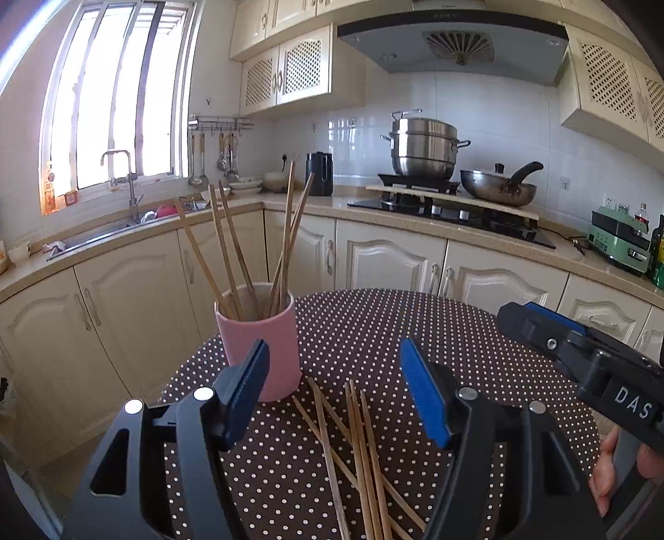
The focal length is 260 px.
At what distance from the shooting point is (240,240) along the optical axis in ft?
3.537

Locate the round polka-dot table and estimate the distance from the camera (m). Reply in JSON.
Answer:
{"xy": [415, 316], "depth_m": 0.425}

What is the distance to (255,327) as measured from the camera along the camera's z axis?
0.217 meters

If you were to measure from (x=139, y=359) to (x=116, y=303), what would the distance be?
250 millimetres

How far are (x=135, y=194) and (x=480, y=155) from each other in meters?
1.805

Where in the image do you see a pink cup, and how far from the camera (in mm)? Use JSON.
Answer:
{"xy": [269, 328], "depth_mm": 223}

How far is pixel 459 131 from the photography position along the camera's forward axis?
102.2 cm

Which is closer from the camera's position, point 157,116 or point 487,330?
point 487,330

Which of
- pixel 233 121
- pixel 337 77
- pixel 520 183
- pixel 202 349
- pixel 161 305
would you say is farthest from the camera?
pixel 233 121

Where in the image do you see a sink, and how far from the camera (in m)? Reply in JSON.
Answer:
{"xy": [124, 233], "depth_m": 0.658}

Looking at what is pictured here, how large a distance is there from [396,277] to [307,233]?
40.9cm

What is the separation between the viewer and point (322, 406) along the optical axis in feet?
0.794

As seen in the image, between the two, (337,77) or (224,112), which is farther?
(224,112)

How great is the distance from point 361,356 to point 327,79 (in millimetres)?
1266

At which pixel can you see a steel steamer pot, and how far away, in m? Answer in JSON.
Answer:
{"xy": [423, 146], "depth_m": 0.848}

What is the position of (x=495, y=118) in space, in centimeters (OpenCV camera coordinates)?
(79.1, -77.7, 88.1)

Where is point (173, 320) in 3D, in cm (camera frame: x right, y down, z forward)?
(-64.3, 17.3, 87.1)

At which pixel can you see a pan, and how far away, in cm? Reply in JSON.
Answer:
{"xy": [498, 187], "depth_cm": 69.2}

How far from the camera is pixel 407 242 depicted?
803mm

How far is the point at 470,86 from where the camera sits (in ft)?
2.884

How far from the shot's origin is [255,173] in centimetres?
167.7

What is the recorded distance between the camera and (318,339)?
364 mm
